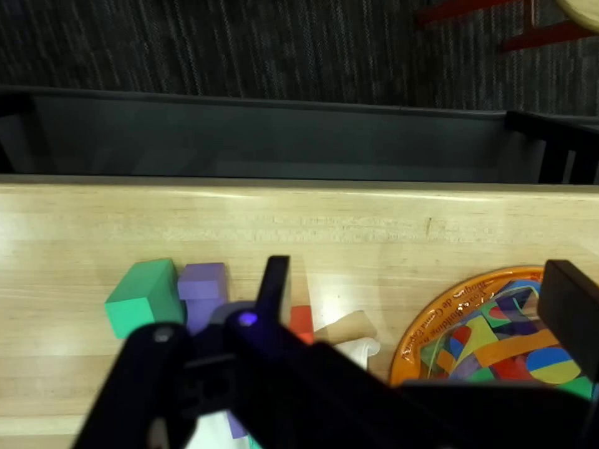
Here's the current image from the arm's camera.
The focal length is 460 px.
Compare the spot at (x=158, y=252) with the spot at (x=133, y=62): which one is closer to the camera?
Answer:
the spot at (x=158, y=252)
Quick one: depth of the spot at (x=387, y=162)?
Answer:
approx. 4.8 feet
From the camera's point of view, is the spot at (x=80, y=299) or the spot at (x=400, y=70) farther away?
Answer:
the spot at (x=400, y=70)
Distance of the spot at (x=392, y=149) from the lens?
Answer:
approx. 4.8 feet
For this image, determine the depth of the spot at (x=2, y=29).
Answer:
approx. 4.5 feet
